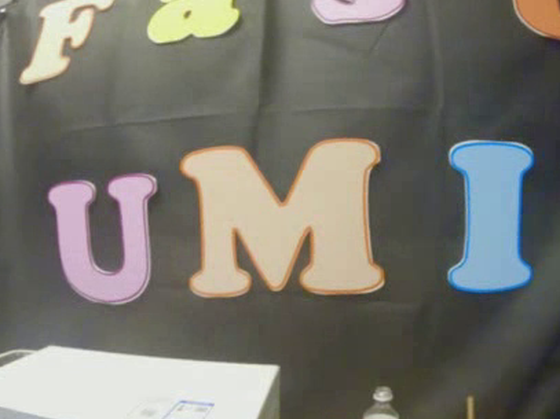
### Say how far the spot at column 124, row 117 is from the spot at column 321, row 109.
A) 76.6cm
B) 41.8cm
B) 41.8cm

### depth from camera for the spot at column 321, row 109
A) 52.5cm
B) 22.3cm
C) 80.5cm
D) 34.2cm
C) 80.5cm

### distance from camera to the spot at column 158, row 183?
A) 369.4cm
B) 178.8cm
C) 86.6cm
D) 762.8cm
C) 86.6cm

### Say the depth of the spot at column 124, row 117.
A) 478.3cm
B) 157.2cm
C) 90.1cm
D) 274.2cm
C) 90.1cm

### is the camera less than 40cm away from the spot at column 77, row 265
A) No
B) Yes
A) No

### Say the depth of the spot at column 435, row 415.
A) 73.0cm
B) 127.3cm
A) 73.0cm

